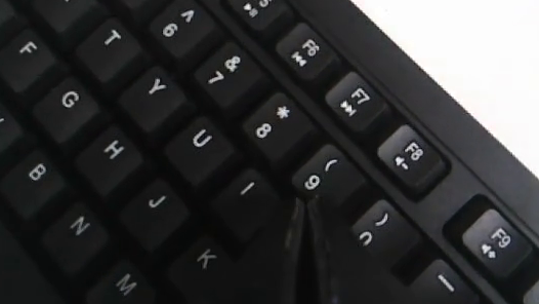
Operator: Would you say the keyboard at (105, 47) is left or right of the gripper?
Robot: Left.
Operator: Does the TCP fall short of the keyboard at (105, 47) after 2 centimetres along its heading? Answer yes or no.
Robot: Yes.
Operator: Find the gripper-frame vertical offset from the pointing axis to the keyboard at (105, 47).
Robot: Up 4.3 centimetres.
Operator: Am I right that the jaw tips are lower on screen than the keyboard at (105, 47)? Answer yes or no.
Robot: Yes.
